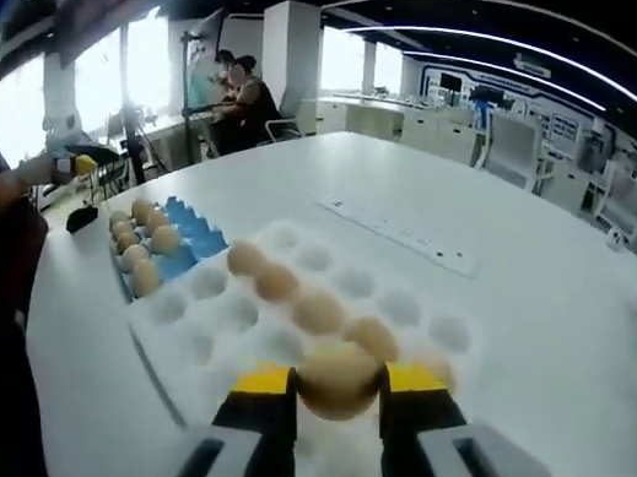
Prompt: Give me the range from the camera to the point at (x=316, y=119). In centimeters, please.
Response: Approx. 341.9 cm

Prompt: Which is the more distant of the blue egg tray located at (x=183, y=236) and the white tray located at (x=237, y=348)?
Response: The blue egg tray

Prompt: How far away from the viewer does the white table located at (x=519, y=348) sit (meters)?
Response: Approx. 0.196 m

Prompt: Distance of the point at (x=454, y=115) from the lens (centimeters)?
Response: Approx. 206.4 cm

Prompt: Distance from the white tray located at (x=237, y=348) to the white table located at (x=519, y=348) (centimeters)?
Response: Approx. 28.3 cm

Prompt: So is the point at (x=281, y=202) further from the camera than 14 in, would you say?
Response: Yes

